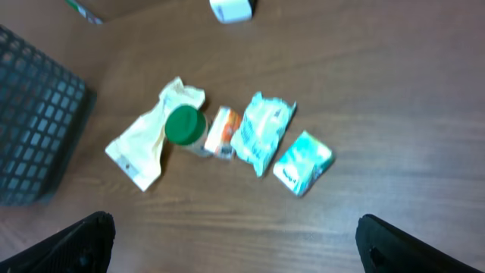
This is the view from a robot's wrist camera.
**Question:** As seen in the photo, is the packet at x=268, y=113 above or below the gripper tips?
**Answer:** above

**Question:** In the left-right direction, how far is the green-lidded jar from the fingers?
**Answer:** 0.085 metres to the left

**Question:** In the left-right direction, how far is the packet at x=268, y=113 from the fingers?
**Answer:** 0.044 metres to the right

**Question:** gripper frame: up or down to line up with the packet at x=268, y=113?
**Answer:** down

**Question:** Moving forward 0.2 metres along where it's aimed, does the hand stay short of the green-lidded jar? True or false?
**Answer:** true

